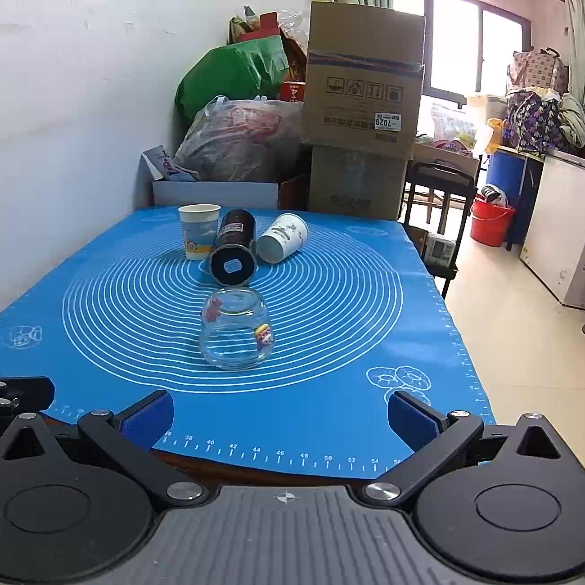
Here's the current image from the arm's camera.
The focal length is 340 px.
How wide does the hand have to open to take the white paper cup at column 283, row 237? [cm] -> 6 cm
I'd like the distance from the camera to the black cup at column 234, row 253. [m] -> 0.45 m
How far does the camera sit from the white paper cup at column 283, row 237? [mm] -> 519 mm
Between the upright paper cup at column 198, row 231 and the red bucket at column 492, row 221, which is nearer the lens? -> The upright paper cup
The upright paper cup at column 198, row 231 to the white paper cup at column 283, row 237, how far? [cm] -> 14 cm
